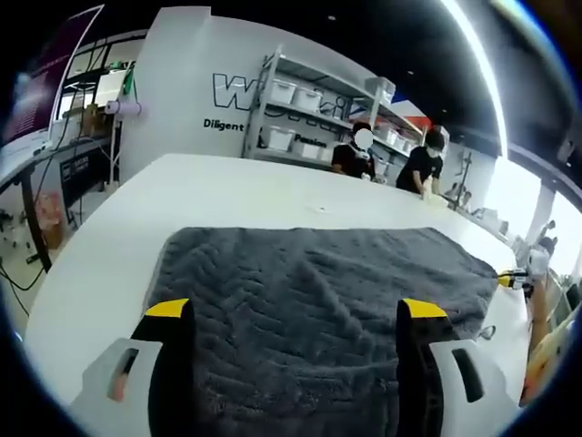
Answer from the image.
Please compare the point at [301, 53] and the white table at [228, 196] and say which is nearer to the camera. The white table at [228, 196]
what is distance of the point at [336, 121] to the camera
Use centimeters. 212.2 cm
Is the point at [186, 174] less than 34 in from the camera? Yes
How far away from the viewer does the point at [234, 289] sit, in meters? 0.167 m
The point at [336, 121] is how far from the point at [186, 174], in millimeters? 2129 mm
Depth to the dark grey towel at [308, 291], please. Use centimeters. 18.9 cm
